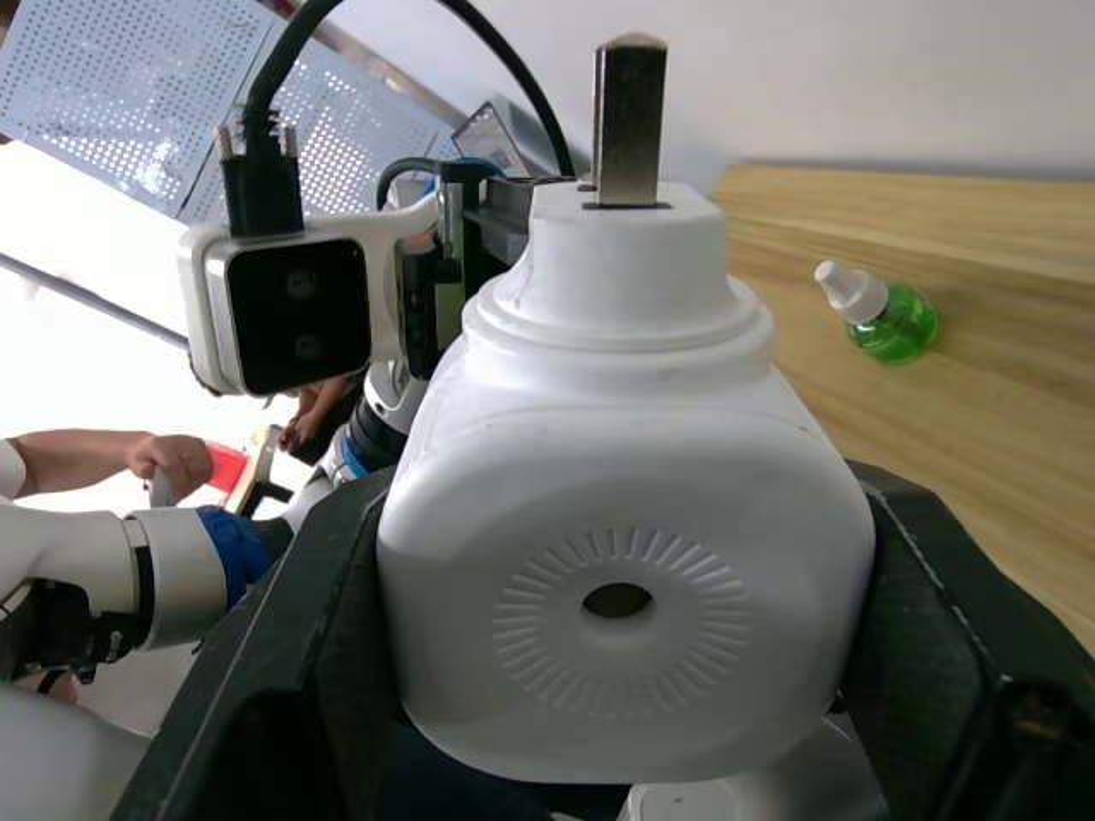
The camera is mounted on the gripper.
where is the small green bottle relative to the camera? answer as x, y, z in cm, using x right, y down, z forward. 20.8, -5.5, 39.9
